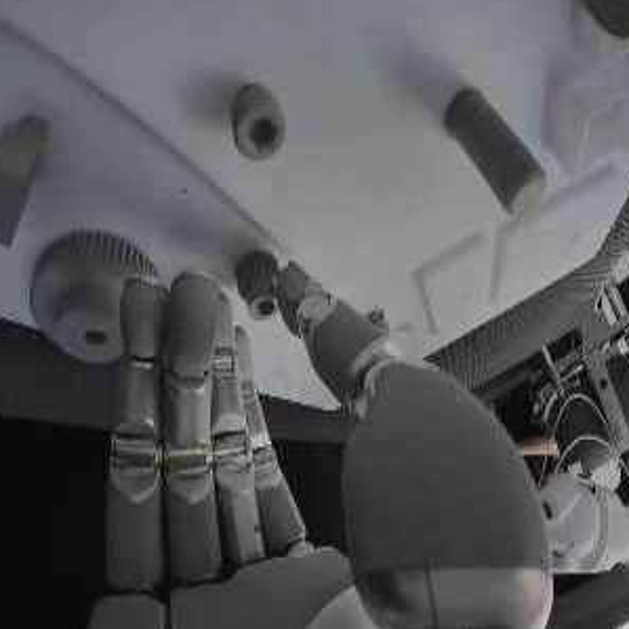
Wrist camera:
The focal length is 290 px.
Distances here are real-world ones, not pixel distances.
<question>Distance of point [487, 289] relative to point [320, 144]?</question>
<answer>Approx. 198 mm</answer>
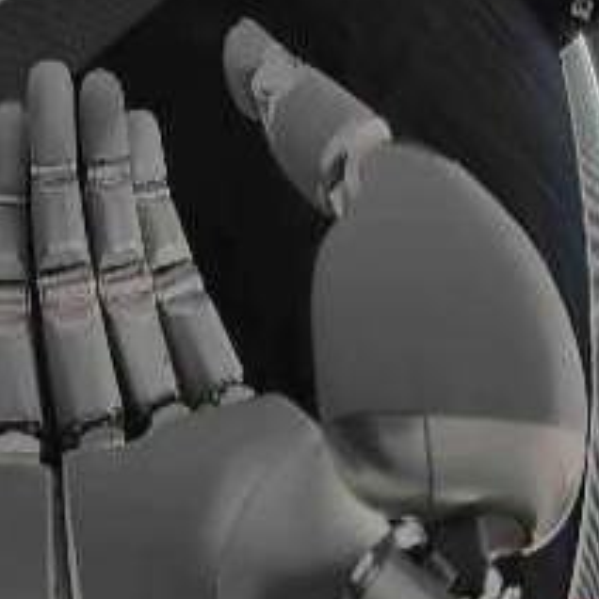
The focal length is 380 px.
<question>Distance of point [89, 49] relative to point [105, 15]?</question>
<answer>Approx. 28 mm</answer>
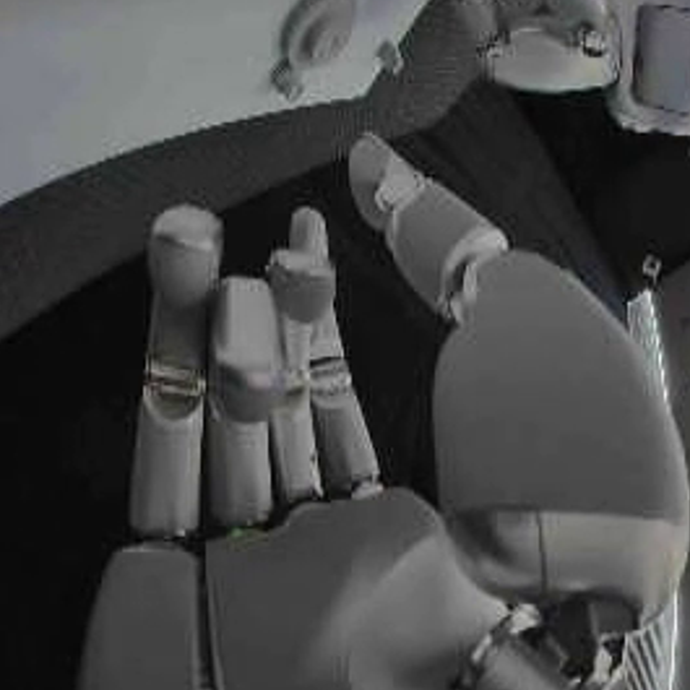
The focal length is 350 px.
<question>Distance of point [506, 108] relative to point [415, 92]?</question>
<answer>Approx. 1864 mm</answer>
